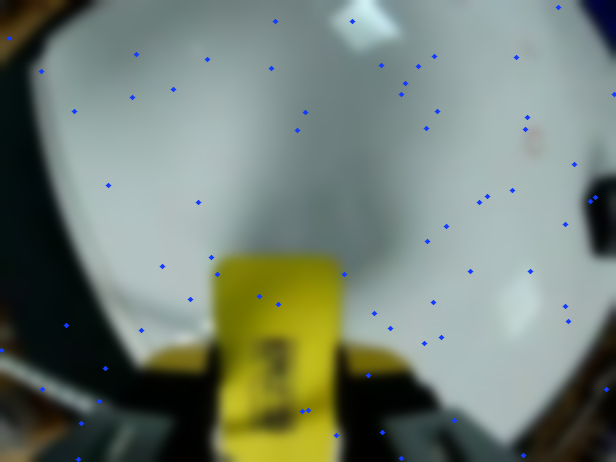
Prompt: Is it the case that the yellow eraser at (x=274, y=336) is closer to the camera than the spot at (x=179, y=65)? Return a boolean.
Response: true

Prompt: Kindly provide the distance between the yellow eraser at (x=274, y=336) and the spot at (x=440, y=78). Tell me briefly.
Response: I get 20.9 cm.

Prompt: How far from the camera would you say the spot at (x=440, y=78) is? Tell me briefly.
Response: About 18.4 cm from the camera.

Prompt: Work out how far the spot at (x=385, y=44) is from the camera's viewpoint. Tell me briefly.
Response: Roughly 18.0 cm from the viewpoint.

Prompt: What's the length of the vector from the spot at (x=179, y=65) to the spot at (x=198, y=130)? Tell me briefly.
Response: They're about 5.5 cm apart.

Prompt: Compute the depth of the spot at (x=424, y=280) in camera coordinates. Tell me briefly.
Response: It's roughly 17.8 cm from the lens.

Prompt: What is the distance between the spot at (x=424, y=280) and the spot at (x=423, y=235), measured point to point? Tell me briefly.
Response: I get 2.9 cm.

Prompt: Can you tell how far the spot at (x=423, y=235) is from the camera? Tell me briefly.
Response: Somewhere near 17.9 cm.

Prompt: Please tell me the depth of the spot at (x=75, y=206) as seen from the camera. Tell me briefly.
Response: Estimated at 15.3 cm.

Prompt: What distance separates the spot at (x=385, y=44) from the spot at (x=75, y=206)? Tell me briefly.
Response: I'd say 25.2 cm.

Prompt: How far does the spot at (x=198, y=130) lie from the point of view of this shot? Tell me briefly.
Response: Around 16.4 cm.

